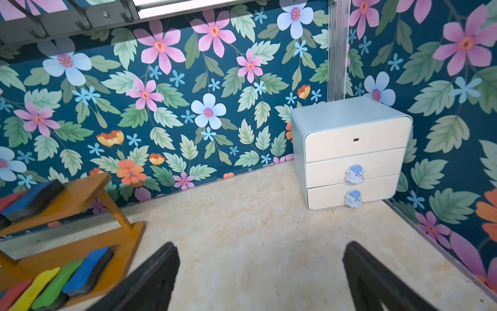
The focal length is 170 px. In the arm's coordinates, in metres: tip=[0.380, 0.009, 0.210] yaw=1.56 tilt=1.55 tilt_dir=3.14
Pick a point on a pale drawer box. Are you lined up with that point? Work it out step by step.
Pale drawer box: pixel (350, 150)
Where the gripper would land if it went straight down: below the image
Gap right in the image: about 0.139 m
Gap up in the image: about 0.193 m
Image right, in the arm's axes = (cos(yaw), sin(yaw)) = (cos(1.56), sin(1.56)) = (0.011, 1.000)
Image up, in the arm's axes = (-sin(yaw), cos(yaw)) = (-1.000, 0.011)
Move = gap right * image right + gap up * image up = 0.139 * (0.011, 1.000) + 0.193 * (-1.000, 0.011) = (-0.191, 0.141) m
Goal = tip + move = (0.380, 0.009) + (-0.191, 0.141) = (0.189, 0.150) m
Length of the move = sqrt((-0.191)^2 + 0.141^2) = 0.237 m
Lined up (within 0.02 m)? 0.237 >= 0.02, so no
